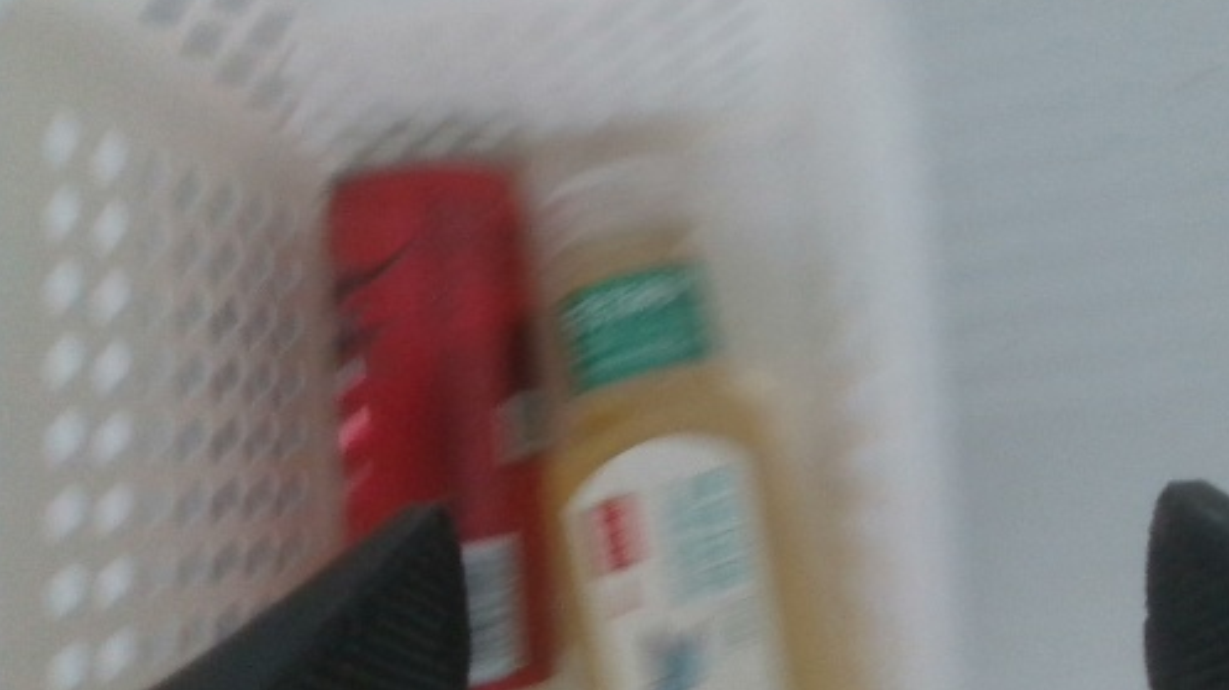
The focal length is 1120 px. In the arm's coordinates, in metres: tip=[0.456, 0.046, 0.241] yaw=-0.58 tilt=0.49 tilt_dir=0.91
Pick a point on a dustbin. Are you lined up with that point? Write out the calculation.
Dustbin: at (124, 340)
Where the gripper would land: (766, 500)
Gap right in the image ≈ -0.143 m
Gap up in the image ≈ 0.041 m
Image right, in the arm's axes = (cos(yaw), sin(yaw)) = (cos(-0.58), sin(-0.58)) = (0.836, -0.548)
Image up, in the arm's axes = (-sin(yaw), cos(yaw)) = (0.548, 0.836)
Move = gap right · image right + gap up · image up = -0.143 · (0.836, -0.548) + 0.041 · (0.548, 0.836) = (-0.097, 0.113) m
Target = tip + move = (0.456, 0.046) + (-0.097, 0.113) = (0.359, 0.159) m
Length of the move = √((-0.097)² + 0.113²) = 0.149 m
Lined up (within 0.02 m)? 0.149 ≥ 0.02, so no
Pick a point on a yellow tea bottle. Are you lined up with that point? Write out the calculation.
Yellow tea bottle: at (666, 513)
Where the gripper would land: (766, 500)
Gap right in the image ≈ -0.024 m
Gap up in the image ≈ -0.001 m
Image right, in the arm's axes = (cos(yaw), sin(yaw)) = (cos(-0.58), sin(-0.58)) = (0.836, -0.548)
Image up, in the arm's axes = (-sin(yaw), cos(yaw)) = (0.548, 0.836)
Move = gap right · image right + gap up · image up = -0.024 · (0.836, -0.548) + (-0.001) · (0.548, 0.836) = (-0.021, 0.012) m
Target = tip + move = (0.456, 0.046) + (-0.021, 0.012) = (0.435, 0.058) m
Length of the move = √((-0.021)² + 0.012²) = 0.024 m
Lined up (within 0.02 m)? 0.024 ≥ 0.02, so no
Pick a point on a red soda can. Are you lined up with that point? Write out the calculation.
Red soda can: at (431, 414)
Where the gripper would land: (766, 500)
Gap right in the image ≈ -0.081 m
Gap up in the image ≈ 0.023 m
Image right, in the arm's axes = (cos(yaw), sin(yaw)) = (cos(-0.58), sin(-0.58)) = (0.836, -0.548)
Image up, in the arm's axes = (-sin(yaw), cos(yaw)) = (0.548, 0.836)
Move = gap right · image right + gap up · image up = -0.081 · (0.836, -0.548) + 0.023 · (0.548, 0.836) = (-0.055, 0.064) m
Target = tip + move = (0.456, 0.046) + (-0.055, 0.064) = (0.401, 0.110) m
Length of the move = √((-0.055)² + 0.064²) = 0.084 m
Lined up (within 0.02 m)? 0.084 ≥ 0.02, so no
